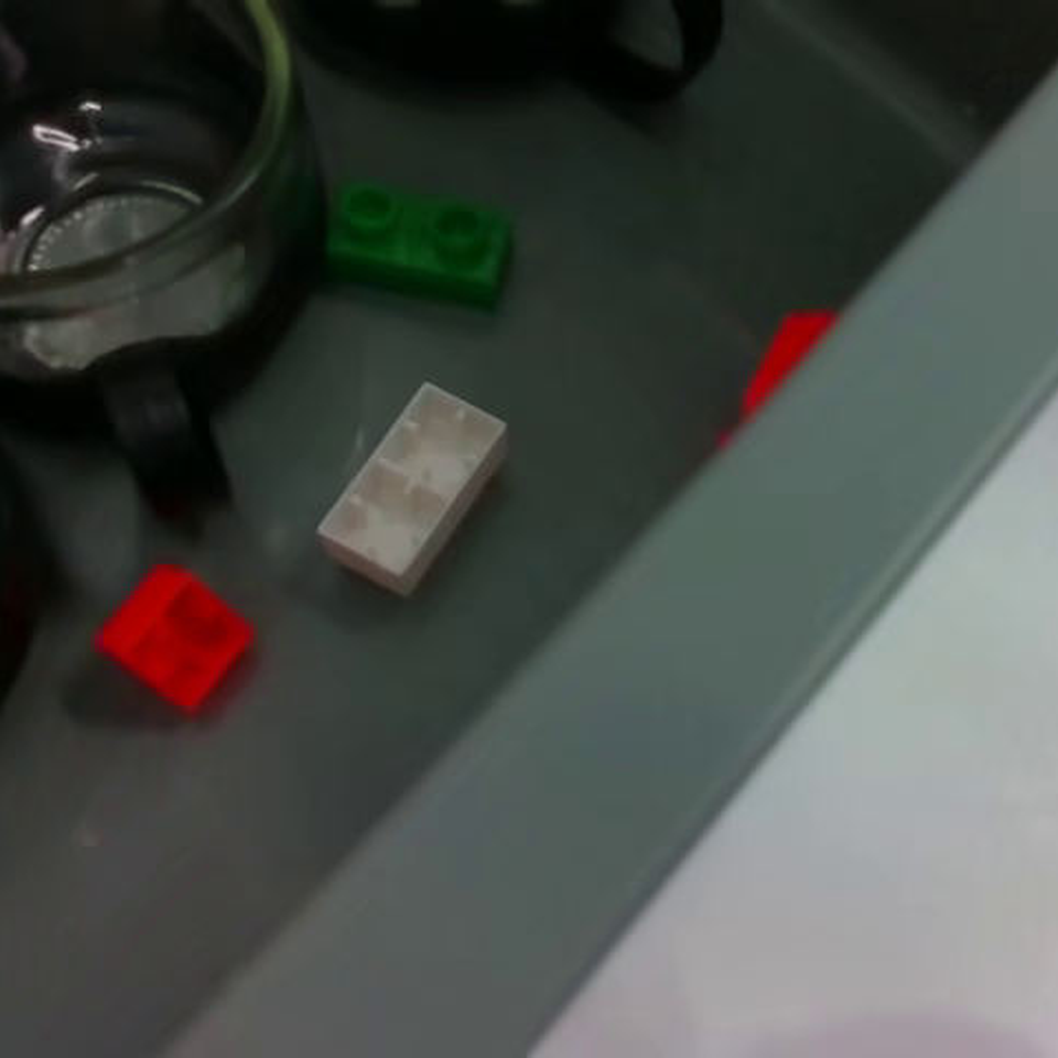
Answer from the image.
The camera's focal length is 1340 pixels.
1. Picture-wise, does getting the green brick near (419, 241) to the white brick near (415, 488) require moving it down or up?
down
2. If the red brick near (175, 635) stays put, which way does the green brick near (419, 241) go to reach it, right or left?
left
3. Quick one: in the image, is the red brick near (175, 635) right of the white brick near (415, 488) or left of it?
left
